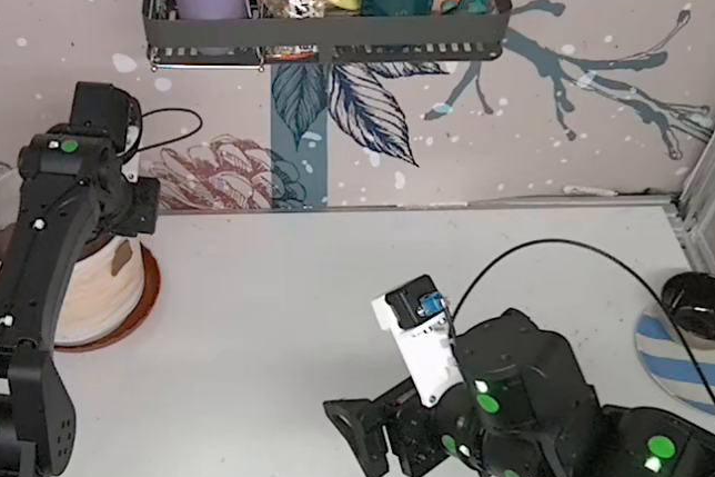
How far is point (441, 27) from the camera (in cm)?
88.0
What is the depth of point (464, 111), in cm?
119.0
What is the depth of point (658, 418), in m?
0.51
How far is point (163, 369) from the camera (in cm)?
112.2
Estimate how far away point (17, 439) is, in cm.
63.2
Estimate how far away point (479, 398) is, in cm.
52.0
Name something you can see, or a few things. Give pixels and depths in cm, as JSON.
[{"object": "small snack packet", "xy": [304, 2], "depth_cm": 86.0}, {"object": "small black bowl", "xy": [710, 306], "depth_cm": 106.9}]
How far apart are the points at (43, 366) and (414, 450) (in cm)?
28.8
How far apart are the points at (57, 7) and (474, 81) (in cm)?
58.3
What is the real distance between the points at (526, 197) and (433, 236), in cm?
17.7
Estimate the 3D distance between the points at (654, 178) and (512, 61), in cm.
33.4
